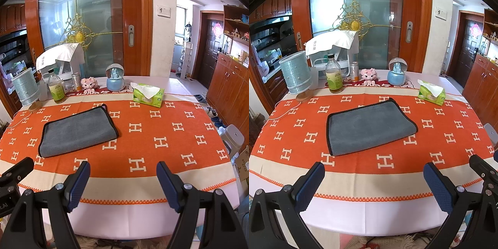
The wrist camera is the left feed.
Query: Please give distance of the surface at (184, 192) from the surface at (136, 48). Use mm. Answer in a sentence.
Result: The distance of the surface at (184, 192) from the surface at (136, 48) is about 836 millimeters.
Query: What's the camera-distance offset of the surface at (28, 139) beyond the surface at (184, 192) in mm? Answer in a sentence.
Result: Subtracting the depth of the surface at (184, 192) from that of the surface at (28, 139) gives 328 millimeters.
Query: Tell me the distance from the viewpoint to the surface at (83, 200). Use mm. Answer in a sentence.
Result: From the viewpoint of this photo, the surface at (83, 200) is 252 millimeters away.
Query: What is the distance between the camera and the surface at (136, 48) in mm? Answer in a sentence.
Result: The estimated depth of the surface at (136, 48) from the camera is 679 millimeters.
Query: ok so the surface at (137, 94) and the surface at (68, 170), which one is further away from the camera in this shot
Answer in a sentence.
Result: As for the surface at (137, 94) and the surface at (68, 170), the farther away is the surface at (137, 94).
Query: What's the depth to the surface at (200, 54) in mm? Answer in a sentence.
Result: The distance between the lens and the surface at (200, 54) is 2228 millimeters.
